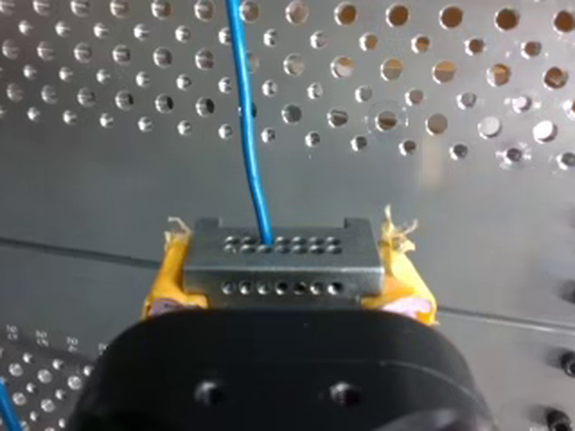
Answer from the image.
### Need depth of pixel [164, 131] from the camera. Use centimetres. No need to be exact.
25 cm.

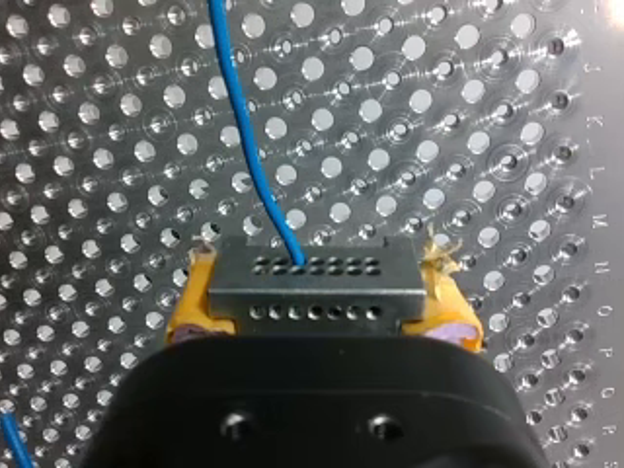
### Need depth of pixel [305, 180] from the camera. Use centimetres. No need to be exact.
25 cm.

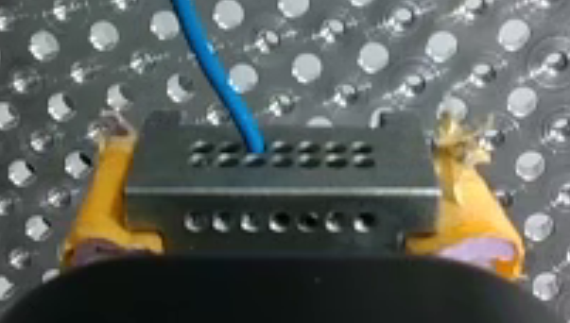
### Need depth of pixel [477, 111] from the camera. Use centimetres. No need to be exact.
25 cm.

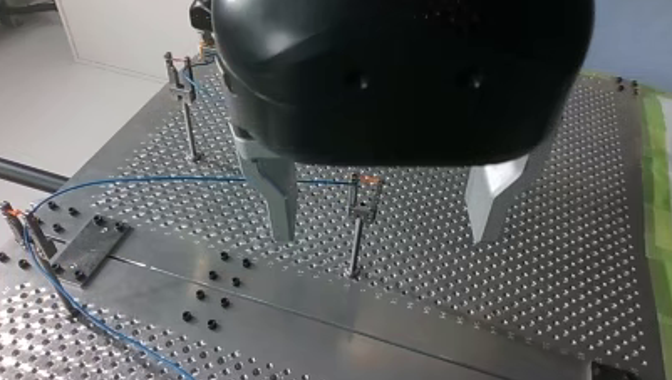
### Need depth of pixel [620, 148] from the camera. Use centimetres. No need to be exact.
86 cm.

